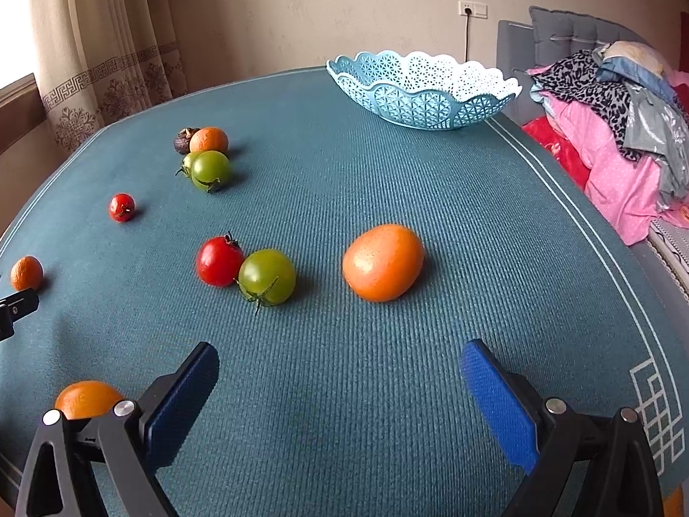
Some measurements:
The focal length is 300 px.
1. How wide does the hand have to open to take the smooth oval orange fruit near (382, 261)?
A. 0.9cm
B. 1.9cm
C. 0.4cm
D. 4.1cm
D
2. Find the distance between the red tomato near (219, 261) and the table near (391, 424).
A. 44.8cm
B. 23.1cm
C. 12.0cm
C
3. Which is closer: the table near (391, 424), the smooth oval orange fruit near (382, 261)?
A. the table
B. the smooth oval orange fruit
A
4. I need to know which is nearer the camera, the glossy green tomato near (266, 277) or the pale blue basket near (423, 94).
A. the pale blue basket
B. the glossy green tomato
B
